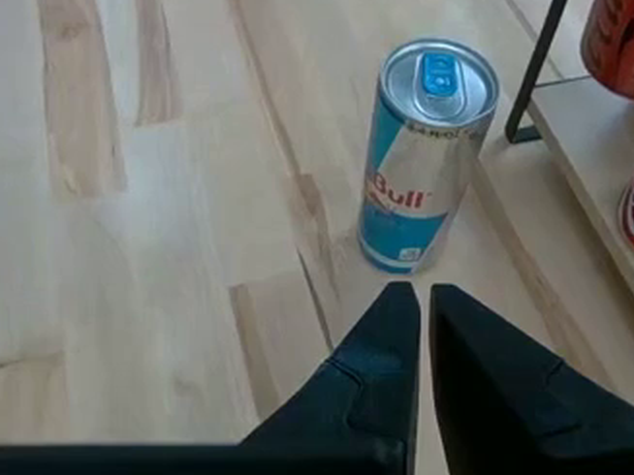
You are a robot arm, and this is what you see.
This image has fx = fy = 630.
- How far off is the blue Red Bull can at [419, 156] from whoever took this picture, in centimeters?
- 26.9 cm
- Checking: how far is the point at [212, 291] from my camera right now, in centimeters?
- 35.9 cm
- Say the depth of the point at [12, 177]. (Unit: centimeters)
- 39.5 cm
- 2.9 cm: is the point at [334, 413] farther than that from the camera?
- yep
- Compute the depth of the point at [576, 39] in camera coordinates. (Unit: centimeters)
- 46.7 cm
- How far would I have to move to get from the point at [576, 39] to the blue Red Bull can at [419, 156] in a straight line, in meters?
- 0.280 m
